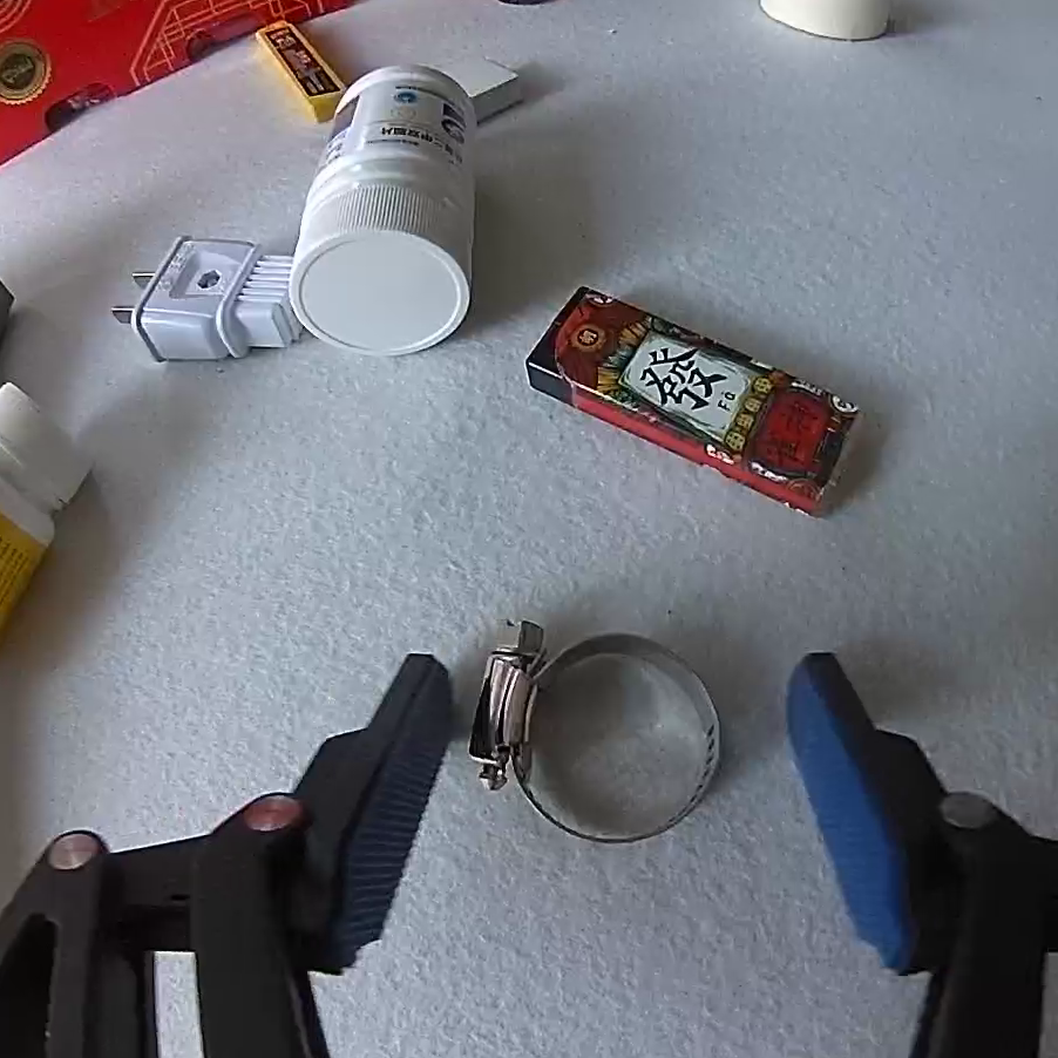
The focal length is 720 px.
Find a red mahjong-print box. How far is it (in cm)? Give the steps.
Location: (693, 399)
Edges: (546, 333), (839, 461)
Apparent size = sqrt((839 - 546)^2 + (461 - 333)^2) = 320 px
True size ≈ 6.4 cm
Depth = focal length * true size / apparent size = 720 * 6.4 / 320 = 14.4 cm
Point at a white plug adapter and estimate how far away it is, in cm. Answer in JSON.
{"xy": [194, 300], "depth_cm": 14.5}
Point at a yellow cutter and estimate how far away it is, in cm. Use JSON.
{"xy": [297, 68], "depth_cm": 21.1}
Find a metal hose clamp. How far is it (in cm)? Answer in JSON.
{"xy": [598, 752], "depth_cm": 11.9}
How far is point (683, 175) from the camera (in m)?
0.186
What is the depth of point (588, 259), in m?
0.170
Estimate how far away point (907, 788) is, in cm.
7.9
